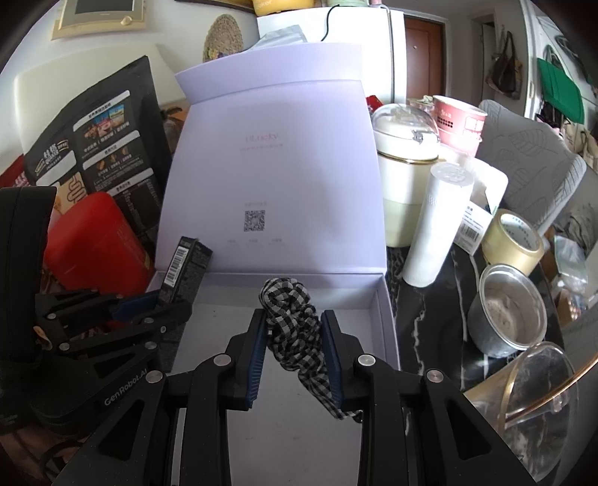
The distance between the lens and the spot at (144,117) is 17.5 centimeters.
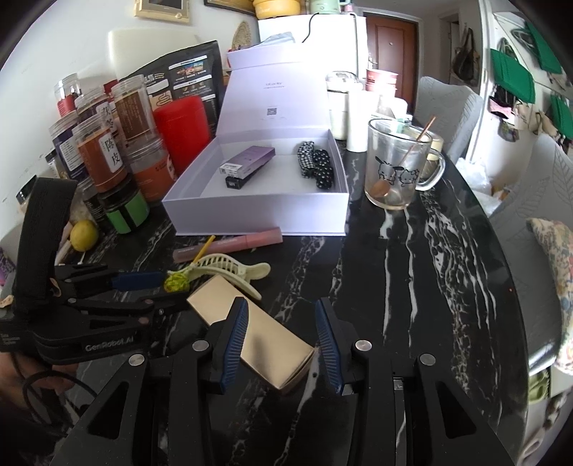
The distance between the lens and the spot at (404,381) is 6.2 centimeters.
